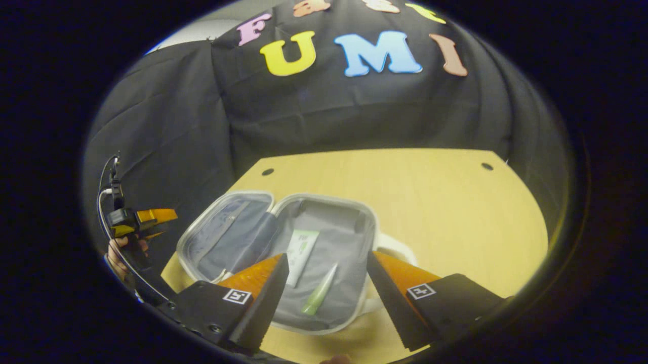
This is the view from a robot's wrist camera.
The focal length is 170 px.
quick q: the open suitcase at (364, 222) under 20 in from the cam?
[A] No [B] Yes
[B]
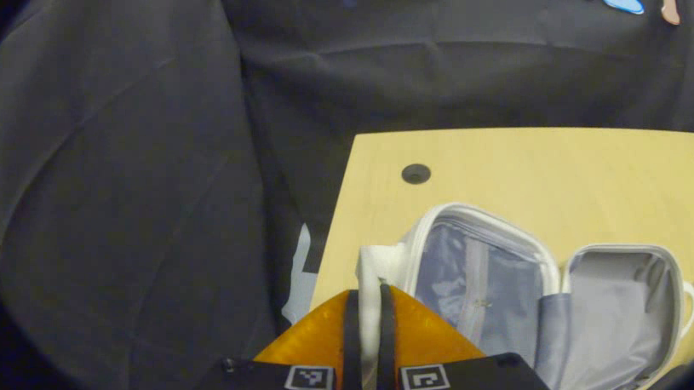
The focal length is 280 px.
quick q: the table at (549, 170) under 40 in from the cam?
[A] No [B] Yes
[B]
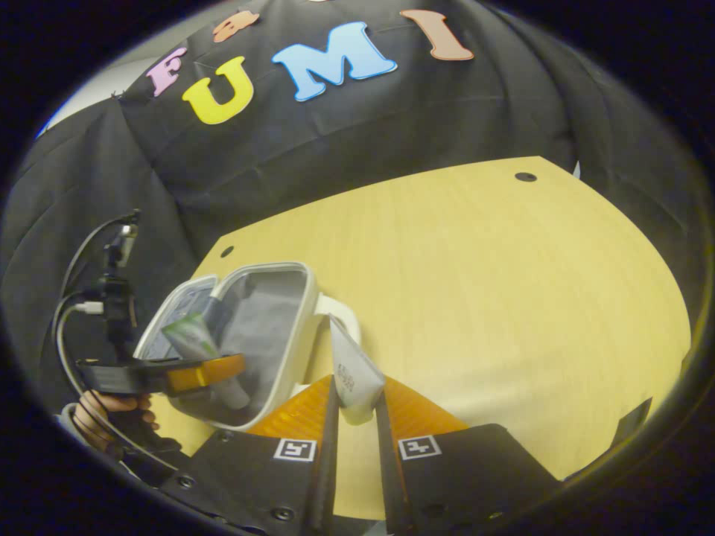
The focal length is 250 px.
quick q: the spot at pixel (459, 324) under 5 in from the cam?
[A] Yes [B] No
[B]
